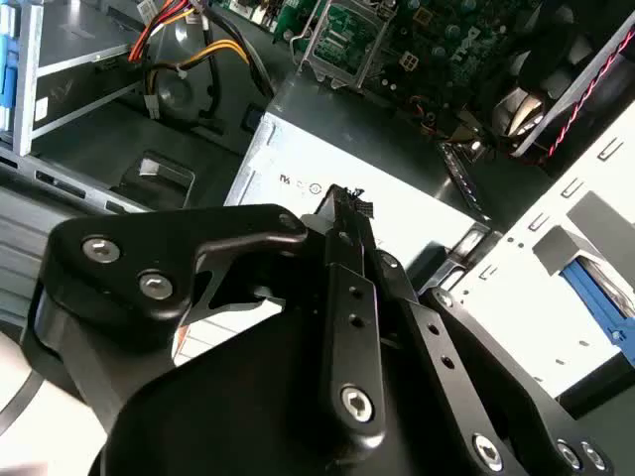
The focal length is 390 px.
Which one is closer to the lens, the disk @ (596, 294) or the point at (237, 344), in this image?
the point at (237, 344)
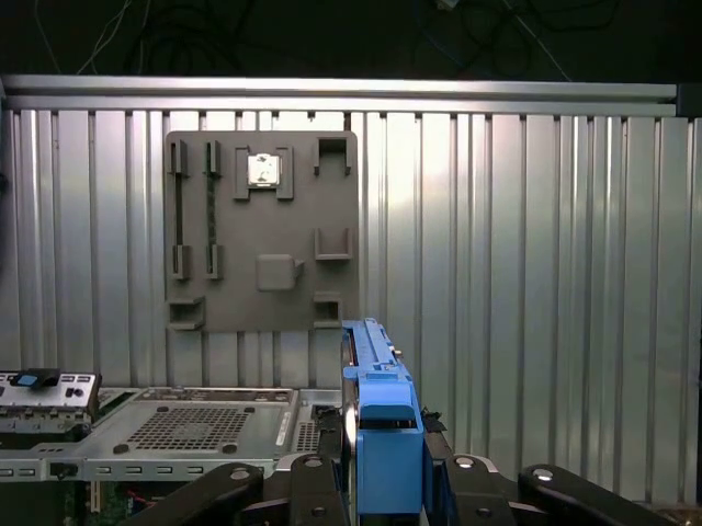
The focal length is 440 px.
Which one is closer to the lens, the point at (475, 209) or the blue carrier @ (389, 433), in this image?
the blue carrier @ (389, 433)
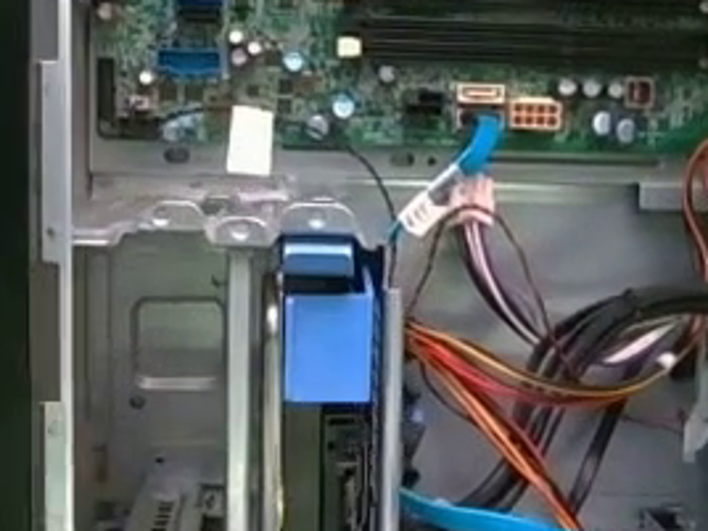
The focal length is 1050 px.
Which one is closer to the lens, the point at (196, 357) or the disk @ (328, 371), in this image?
the disk @ (328, 371)
